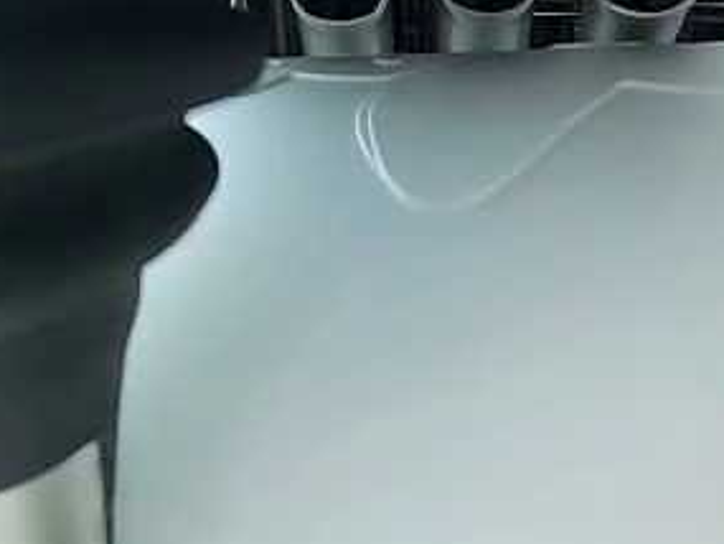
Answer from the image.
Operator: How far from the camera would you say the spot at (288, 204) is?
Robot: 10.7 centimeters.
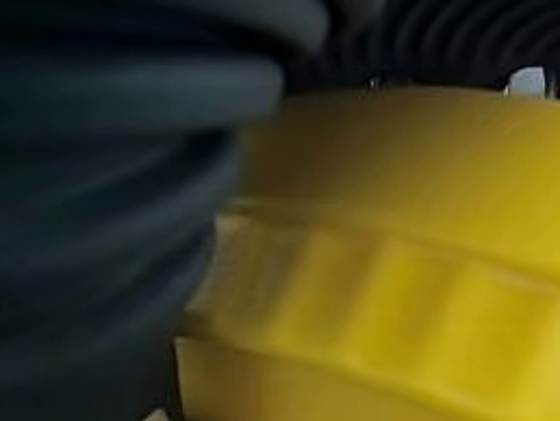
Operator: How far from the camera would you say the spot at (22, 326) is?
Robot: 6.7 centimeters.
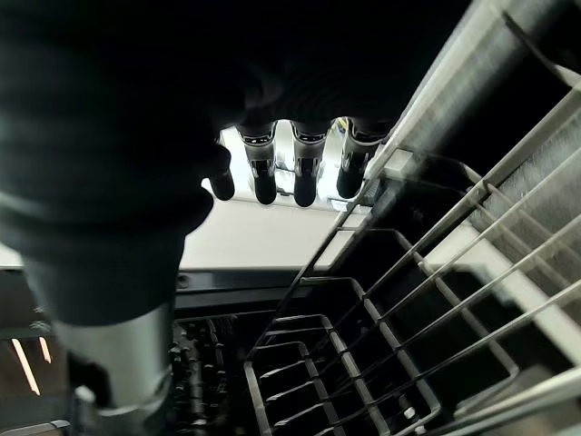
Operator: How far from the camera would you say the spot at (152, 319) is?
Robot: 8.3 centimeters.
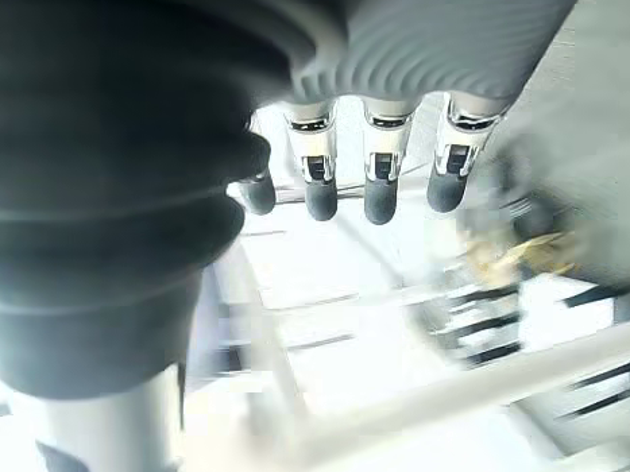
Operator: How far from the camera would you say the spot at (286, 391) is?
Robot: 48.4 centimeters.
